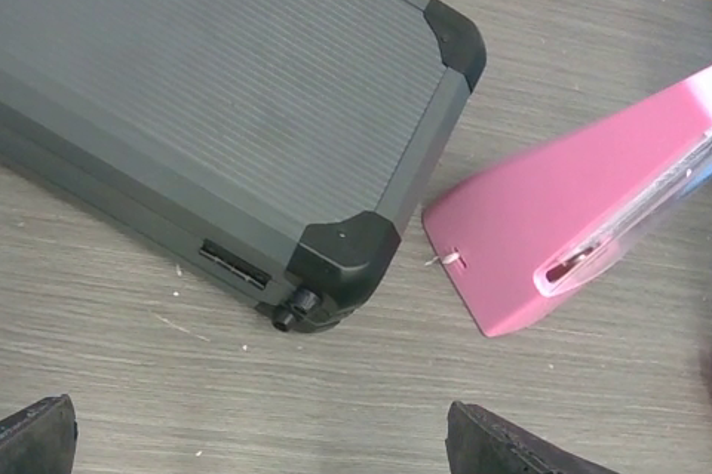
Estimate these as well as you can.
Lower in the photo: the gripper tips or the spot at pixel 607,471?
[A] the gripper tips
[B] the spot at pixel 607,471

[B] the spot at pixel 607,471

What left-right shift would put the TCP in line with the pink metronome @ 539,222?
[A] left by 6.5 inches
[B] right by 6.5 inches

[B] right by 6.5 inches

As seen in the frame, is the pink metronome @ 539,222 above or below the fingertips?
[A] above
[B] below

[A] above

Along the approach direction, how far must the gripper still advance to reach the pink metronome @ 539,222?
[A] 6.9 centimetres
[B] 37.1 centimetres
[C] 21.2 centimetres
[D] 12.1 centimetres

[C] 21.2 centimetres

